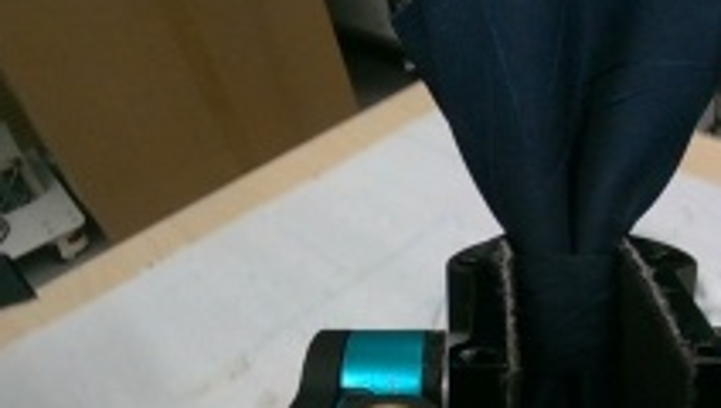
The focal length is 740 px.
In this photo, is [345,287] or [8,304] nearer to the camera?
[8,304]

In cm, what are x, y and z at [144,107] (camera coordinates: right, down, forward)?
(-49.1, -22.1, 186.9)

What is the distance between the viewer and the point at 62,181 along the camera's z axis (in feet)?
7.066

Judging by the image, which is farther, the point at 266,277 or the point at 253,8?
the point at 253,8

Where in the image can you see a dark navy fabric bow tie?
(569, 73)

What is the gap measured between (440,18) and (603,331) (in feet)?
0.152

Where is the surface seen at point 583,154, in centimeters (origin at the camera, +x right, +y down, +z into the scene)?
(2.9, -0.7, 9.5)

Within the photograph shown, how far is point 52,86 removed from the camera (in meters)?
1.767

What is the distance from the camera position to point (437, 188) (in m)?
0.488

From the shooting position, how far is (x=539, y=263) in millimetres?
94

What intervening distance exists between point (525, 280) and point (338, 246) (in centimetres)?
37.2

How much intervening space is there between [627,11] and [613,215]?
0.085 feet

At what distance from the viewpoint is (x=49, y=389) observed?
0.429 meters

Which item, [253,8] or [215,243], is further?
[253,8]

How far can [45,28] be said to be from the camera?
1.722m

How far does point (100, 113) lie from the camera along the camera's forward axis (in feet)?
6.001

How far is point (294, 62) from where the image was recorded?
6.603 ft

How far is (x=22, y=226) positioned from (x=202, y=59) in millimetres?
613
